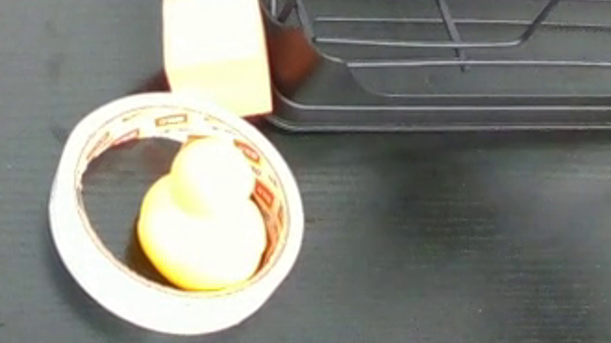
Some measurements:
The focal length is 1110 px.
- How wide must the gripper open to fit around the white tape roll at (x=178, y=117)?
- 3.6 inches
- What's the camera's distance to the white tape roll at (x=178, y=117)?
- 17.5 inches
